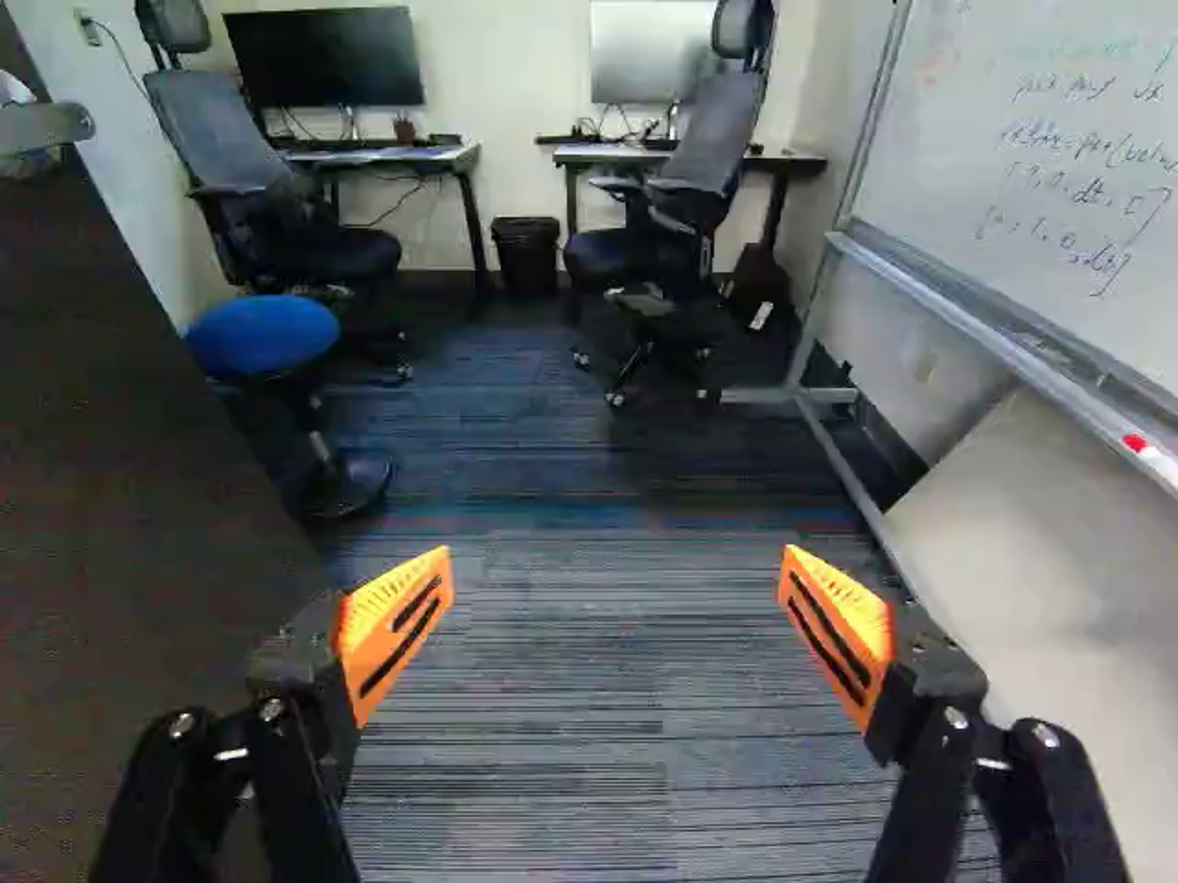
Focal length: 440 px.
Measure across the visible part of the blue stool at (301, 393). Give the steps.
Actual span ~ 59.8 cm
Edges: (239, 300), (373, 500)
Span in pixels = sqrt((373 - 239)**2 + (500 - 300)**2) = 241 px
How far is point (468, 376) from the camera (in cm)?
196.4
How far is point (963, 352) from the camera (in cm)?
121.8
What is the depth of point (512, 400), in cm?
182.2
